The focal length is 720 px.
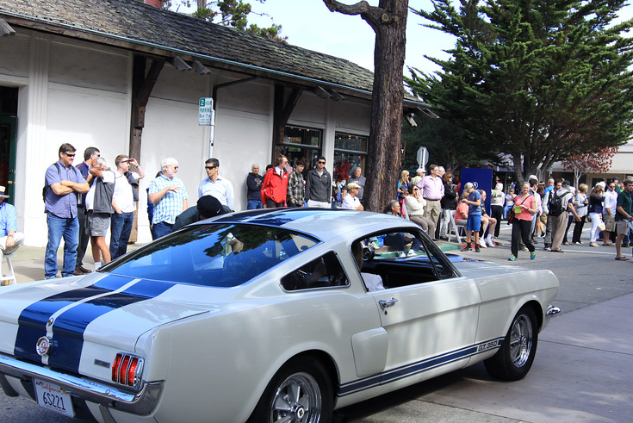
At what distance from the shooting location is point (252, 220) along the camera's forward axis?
191 inches

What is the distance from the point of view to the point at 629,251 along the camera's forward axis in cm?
2007

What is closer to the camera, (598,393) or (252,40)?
(598,393)

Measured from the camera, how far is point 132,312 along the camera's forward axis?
358cm

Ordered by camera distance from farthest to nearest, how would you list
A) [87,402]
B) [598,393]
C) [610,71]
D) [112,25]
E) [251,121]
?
[610,71] > [251,121] > [112,25] > [598,393] > [87,402]

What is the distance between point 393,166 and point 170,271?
9.26m

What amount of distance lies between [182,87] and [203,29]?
6.42 ft

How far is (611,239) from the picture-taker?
23.1m

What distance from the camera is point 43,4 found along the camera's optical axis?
13.2 m

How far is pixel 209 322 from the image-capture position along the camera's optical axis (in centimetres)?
351

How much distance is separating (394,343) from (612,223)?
18814 millimetres

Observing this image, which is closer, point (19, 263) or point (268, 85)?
point (19, 263)

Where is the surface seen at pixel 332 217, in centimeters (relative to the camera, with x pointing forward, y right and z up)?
(496, 11, -4)

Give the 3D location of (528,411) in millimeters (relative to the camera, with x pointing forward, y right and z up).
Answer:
(5326, 1566, -1480)

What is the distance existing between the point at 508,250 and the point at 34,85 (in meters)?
12.0

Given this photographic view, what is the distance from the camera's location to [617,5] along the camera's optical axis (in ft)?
104

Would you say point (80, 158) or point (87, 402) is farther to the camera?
point (80, 158)

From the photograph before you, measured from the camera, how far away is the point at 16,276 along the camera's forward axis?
33.1ft

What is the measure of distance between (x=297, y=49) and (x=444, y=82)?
46.6 ft

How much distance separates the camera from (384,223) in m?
5.08

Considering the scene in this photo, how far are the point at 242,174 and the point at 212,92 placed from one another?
215 cm

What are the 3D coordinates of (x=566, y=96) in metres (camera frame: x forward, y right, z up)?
(29.87, 10.17, 4.66)

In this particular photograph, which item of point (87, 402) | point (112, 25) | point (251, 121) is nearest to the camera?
point (87, 402)
